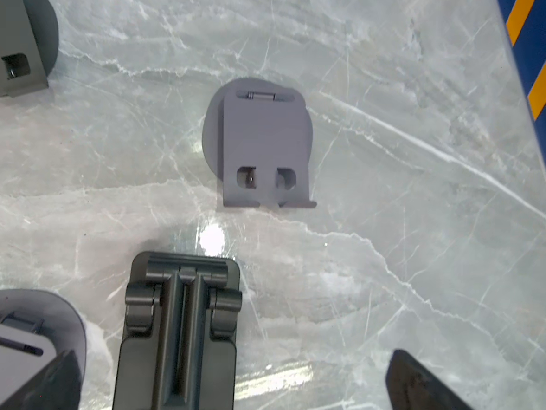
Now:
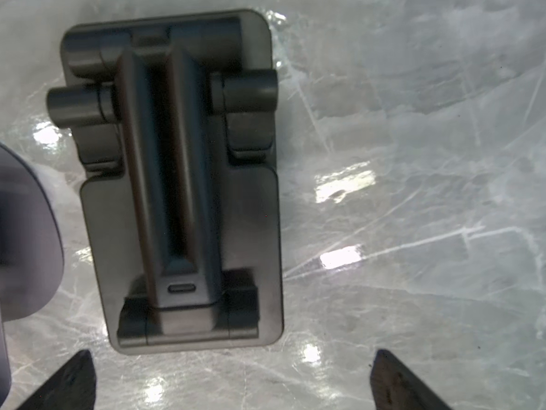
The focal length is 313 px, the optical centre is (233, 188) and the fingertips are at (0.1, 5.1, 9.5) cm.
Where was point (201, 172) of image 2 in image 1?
[198, 342]
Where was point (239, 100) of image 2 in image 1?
[223, 305]
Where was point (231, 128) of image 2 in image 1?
[214, 317]
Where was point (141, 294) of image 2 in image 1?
out of view
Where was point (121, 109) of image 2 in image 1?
[164, 300]
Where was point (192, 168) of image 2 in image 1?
[194, 339]
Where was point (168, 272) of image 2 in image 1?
[168, 403]
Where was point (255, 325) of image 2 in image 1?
out of view
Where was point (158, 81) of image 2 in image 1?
[186, 290]
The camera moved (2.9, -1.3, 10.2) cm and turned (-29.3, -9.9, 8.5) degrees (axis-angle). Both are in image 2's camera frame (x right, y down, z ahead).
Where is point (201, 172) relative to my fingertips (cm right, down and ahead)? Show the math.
Match in image 1: (198, 342)
Lens distortion: small
Corrected for the turn = (198, 342) rotated by (29.3, 9.9, -8.5) degrees = (263, 170)
Parallax in x = 263 - 201 = 62 px
Pixels from centre = 263 - 233 = 30 px
Depth = (focal length * move right - pixels from centre * move ahead) / parallax = (313 * 2.9 - 30 * 10.2) / 62 = (907.7 - 306) / 62 = 601.7 / 62 = 9.7 cm
Right of the camera = (x - centre x) * depth / focal length = (201 - 233) * 9.7 / 313 = -1.0 cm
Down from the camera = (y - centre y) * depth / focal length = (172 - 188) * 9.7 / 313 = -0.5 cm
From the fingertips = (right, down, depth) - fingertips = (-1.0, -0.5, 9.7) - (0.1, 5.1, 9.5) = (-1.1, -5.6, 0.2) cm
Between the fingers? no
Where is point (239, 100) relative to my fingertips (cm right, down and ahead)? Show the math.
Match in image 1: (223, 305)
Lens distortion: small
Corrected for the turn = (223, 305) rotated by (29.3, 9.9, -8.5) degrees = (282, 136)
Parallax in x = 282 - 239 = 43 px
Pixels from centre = 282 - 233 = 49 px
Depth = (focal length * move right - pixels from centre * move ahead) / parallax = (313 * 2.9 - 49 * 10.2) / 43 = (907.7 - 499.8) / 43 = 407.9 / 43 = 9.5 cm
Right of the camera ~ 0.2 cm
Down from the camera ~ -2.5 cm
From the fingertips = (right, down, depth) - fingertips = (0.2, -2.5, 9.5) - (0.1, 5.1, 9.5) = (0.1, -7.6, 0.0) cm
Between the fingers? no
